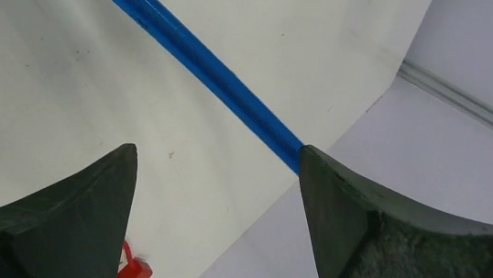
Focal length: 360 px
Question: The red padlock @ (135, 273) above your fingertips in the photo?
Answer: no

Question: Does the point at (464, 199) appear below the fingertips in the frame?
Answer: yes

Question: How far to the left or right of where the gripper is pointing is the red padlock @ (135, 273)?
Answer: left 9.0 centimetres

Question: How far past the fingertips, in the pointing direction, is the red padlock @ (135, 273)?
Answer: about 2.8 centimetres

